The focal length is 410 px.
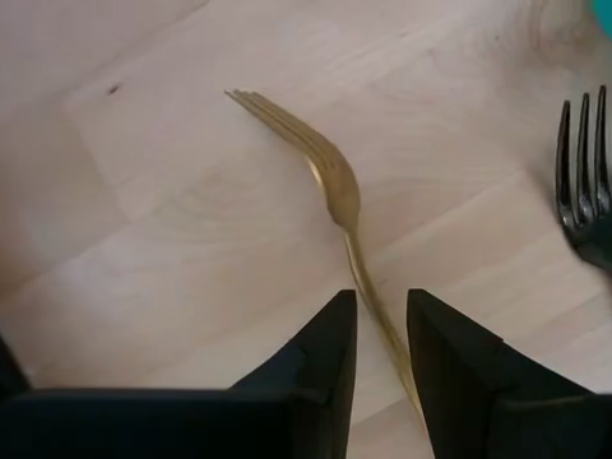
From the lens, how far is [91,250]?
0.15 metres

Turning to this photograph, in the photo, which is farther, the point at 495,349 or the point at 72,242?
the point at 72,242

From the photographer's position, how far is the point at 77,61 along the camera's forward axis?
14.6cm

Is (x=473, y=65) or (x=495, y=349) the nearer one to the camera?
(x=495, y=349)

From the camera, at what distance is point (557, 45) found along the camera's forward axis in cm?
12.4

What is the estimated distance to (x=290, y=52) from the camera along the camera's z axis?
0.14 m

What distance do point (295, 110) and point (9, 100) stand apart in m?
0.10

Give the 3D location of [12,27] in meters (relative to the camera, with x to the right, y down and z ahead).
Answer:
(-0.099, -0.068, 0.148)

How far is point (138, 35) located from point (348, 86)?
7.2cm

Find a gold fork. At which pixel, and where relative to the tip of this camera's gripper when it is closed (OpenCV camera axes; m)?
(332,179), offset (-0.011, -0.037, 0.027)

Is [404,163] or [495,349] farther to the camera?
[404,163]

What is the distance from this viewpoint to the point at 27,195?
0.15 metres

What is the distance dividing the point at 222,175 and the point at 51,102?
64 mm

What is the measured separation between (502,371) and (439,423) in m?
0.02

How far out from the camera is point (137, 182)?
5.81 inches

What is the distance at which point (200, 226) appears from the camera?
146 millimetres

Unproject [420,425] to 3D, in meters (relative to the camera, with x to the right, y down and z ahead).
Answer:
(0.041, 0.069, 0.142)

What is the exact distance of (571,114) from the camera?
4.93 inches
